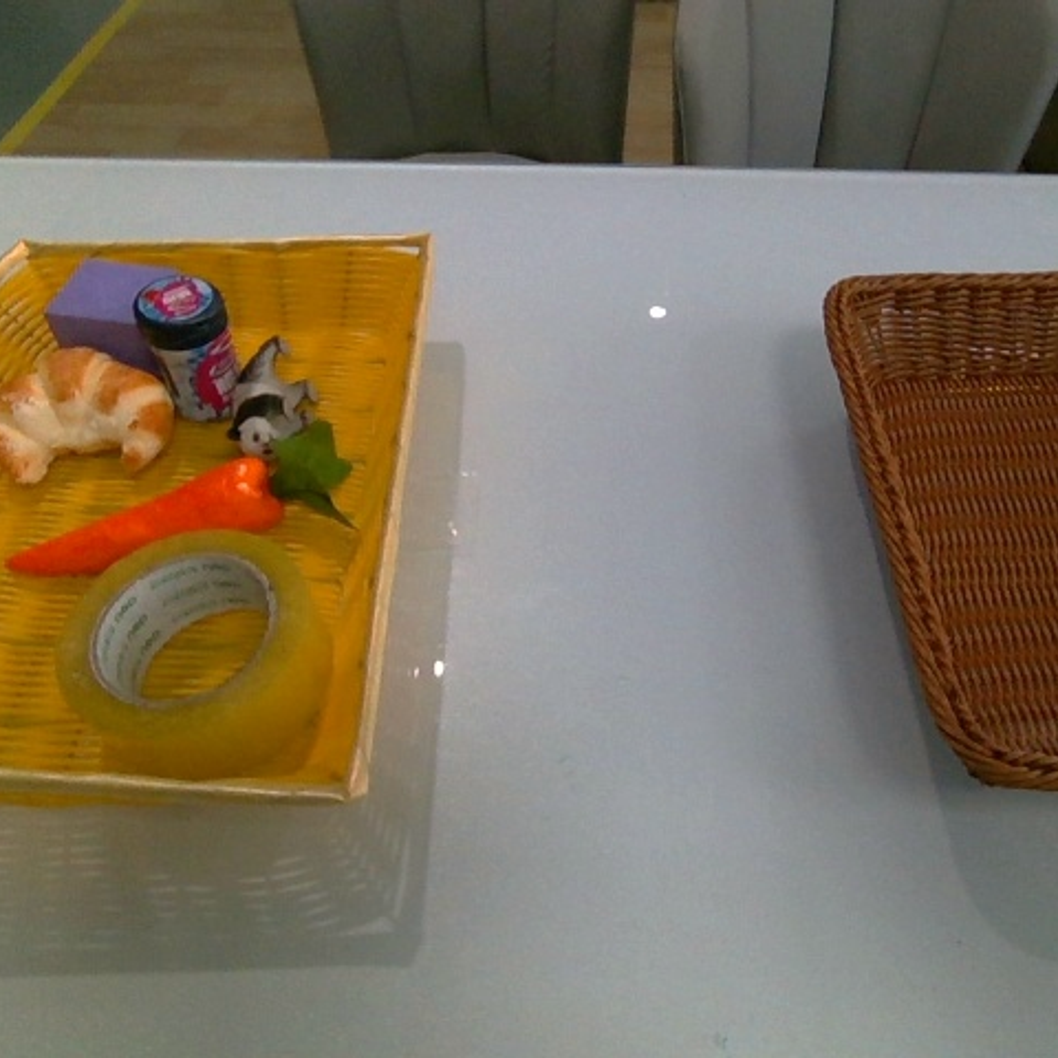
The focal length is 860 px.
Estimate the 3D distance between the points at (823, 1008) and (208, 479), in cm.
41.2
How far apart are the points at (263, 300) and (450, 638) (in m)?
0.304
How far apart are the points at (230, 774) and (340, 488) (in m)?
0.182
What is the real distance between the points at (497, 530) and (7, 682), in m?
0.271
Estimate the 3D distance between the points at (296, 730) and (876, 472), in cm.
32.1
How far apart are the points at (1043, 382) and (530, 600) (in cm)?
37.7
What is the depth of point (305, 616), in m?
0.416
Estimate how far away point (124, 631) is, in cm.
42.2
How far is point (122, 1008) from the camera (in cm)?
36.1
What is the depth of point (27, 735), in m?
0.424
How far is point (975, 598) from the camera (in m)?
0.469
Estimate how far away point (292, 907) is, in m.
0.383
